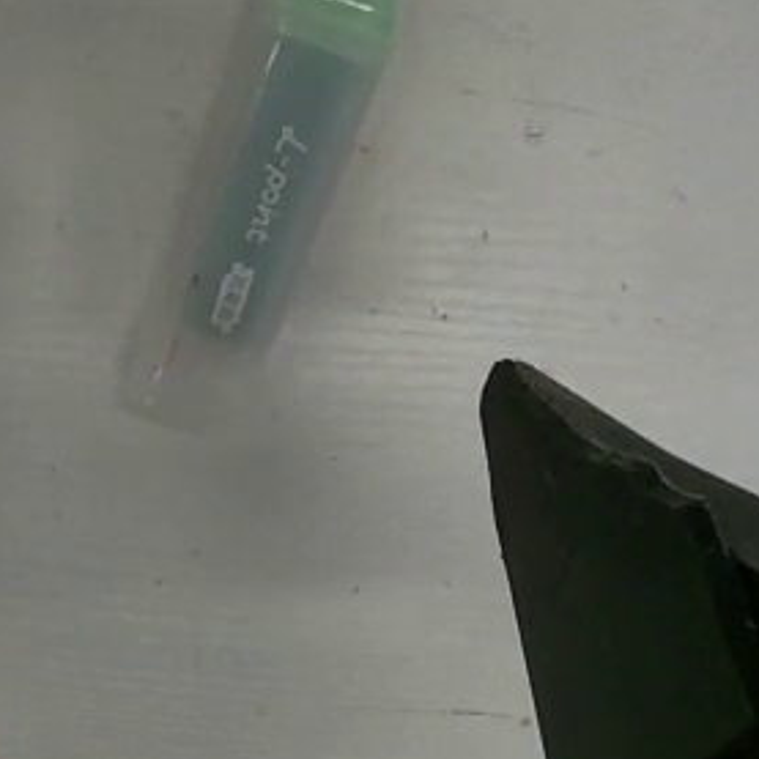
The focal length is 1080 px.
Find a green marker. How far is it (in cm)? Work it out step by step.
Location: (324, 6)
Edges: (227, 121), (344, 160)
Span in pixels = sqrt((344 - 227)**2 + (160 - 121)**2) = 123 px
Real span ~ 2.1 cm
Depth = focal length * real span / span in pixels = 1080 * 2.1 / 123 = 18.4 cm
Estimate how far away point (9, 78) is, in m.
0.190
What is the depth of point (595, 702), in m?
0.104
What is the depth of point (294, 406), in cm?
21.1
